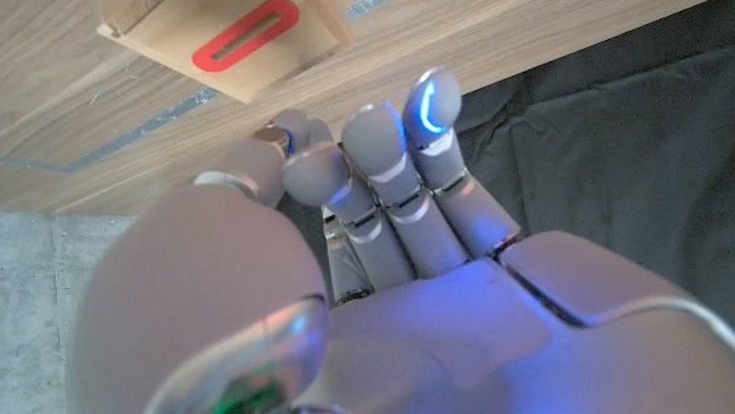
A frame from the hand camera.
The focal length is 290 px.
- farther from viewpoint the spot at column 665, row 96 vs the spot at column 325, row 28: The spot at column 665, row 96
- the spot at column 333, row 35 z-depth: 169 mm
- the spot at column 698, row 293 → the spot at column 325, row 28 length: 579 mm
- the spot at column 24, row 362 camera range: 495 mm
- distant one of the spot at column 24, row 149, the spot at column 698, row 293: The spot at column 698, row 293
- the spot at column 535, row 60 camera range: 442 mm
